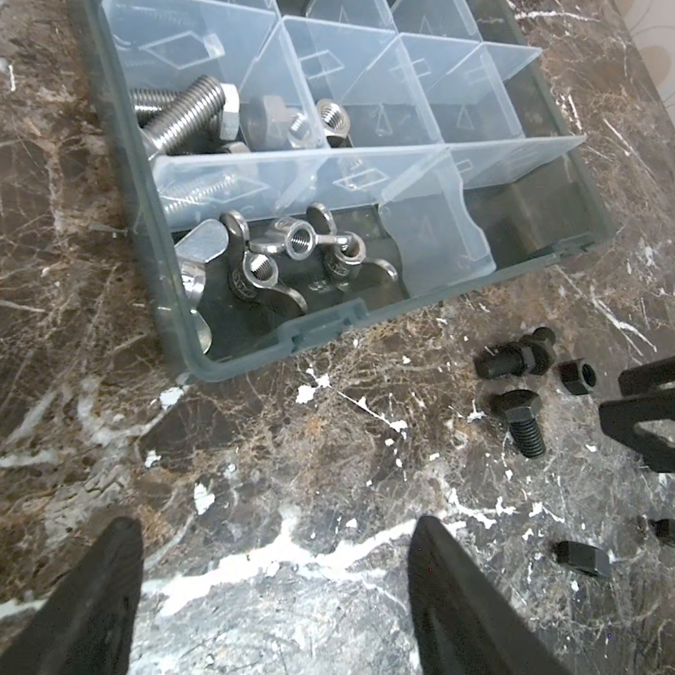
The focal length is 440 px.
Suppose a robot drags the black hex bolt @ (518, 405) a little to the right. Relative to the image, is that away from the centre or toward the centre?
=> away from the centre
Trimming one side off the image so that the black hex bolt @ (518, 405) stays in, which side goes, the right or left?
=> left
